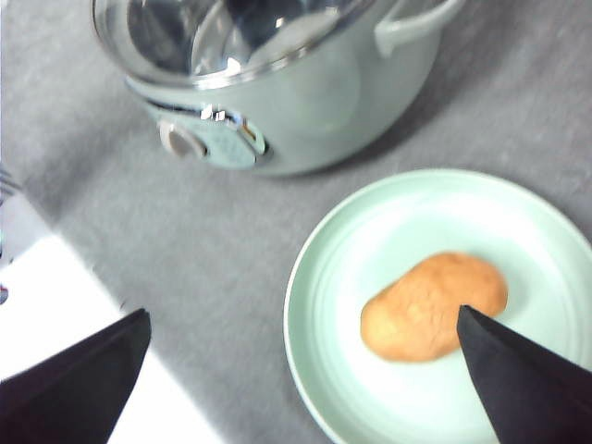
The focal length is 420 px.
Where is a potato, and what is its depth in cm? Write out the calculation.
Position in the image: (408, 323)
Edge pixels: (374, 352), (491, 265)
Apparent size = √((491 - 374)² + (352 - 265)²) = 146 px
Actual size ≈ 8.5 cm
Depth = focal length · actual size / apparent size = 420 · 8.5 / 146 = 24.5 cm
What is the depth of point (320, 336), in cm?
30.0
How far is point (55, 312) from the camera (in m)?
0.394
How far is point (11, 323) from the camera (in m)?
0.407
